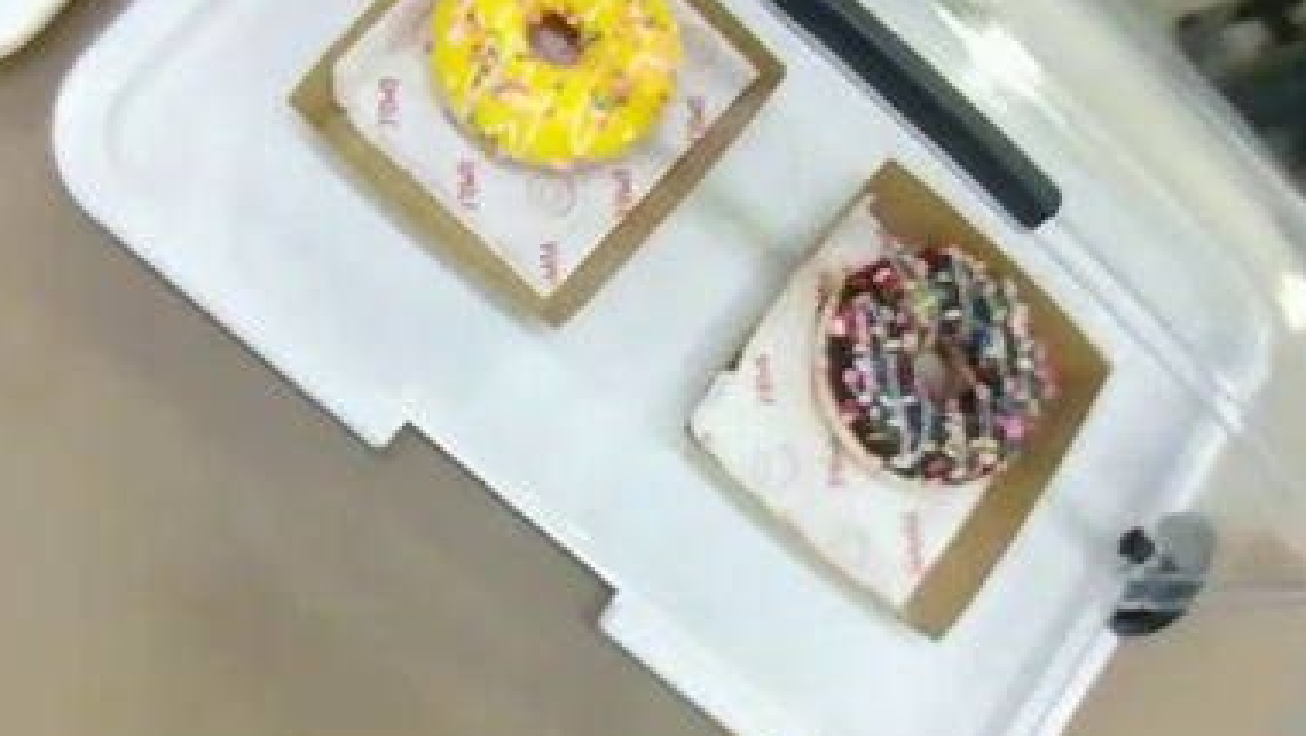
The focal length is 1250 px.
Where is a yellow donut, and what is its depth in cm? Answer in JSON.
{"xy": [551, 25], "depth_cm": 45.5}
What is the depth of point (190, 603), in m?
0.440
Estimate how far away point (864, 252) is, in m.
0.475
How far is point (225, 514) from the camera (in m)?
0.444
